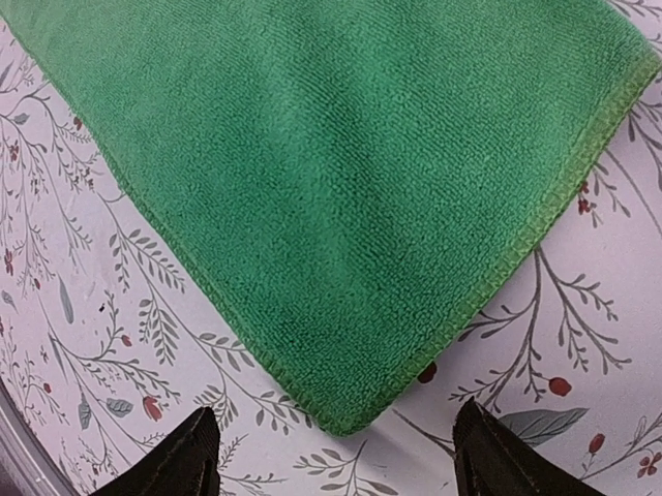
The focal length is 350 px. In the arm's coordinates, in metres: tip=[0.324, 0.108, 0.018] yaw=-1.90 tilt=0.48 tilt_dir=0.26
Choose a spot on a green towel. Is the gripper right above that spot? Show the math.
Green towel: at (350, 165)
Spot straight below the gripper: (337, 425)
Offset right in the image ≈ 0.005 m
Offset up in the image ≈ 0.072 m
Image right, in the arm's axes = (cos(yaw), sin(yaw)) = (cos(-1.90), sin(-1.90)) = (-0.323, -0.946)
Image up, in the arm's axes = (-sin(yaw), cos(yaw)) = (0.946, -0.323)
Move = offset right * image right + offset up * image up = 0.005 * (-0.323, -0.946) + 0.072 * (0.946, -0.323) = (0.066, -0.028) m
Goal = tip + move = (0.324, 0.108) + (0.066, -0.028) = (0.390, 0.080) m
Length of the move = sqrt(0.066^2 + (-0.028)^2) = 0.072 m
Lined up (within 0.02 m)? 0.072 >= 0.02, so no
